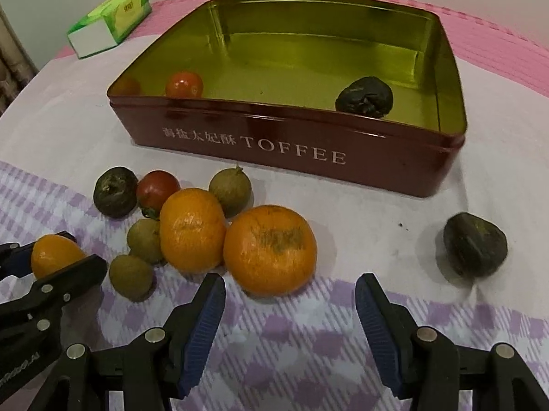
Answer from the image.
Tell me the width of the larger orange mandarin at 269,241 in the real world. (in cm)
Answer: About 4.0 cm.
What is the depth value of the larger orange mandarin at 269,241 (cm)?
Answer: About 11.6 cm.
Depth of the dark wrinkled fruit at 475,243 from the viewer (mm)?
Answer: About 112 mm.
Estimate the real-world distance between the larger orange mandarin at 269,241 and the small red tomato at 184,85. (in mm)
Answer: About 152 mm.
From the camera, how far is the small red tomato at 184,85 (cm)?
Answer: About 19.5 cm.
